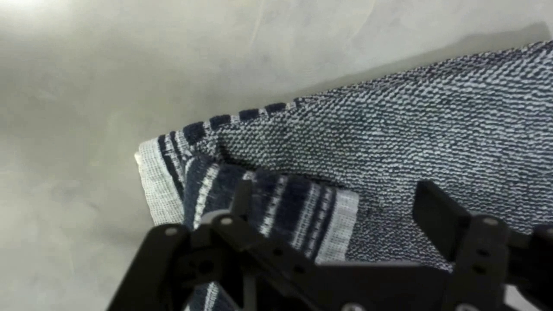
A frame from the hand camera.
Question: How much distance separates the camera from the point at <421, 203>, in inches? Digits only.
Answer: 6.2

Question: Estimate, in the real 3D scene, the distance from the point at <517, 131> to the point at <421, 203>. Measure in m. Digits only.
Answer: 0.107

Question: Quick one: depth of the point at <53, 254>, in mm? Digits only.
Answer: 266

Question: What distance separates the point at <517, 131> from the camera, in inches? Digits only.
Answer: 8.1

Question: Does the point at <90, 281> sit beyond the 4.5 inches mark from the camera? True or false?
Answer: true

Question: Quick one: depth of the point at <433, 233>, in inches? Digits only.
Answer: 5.7

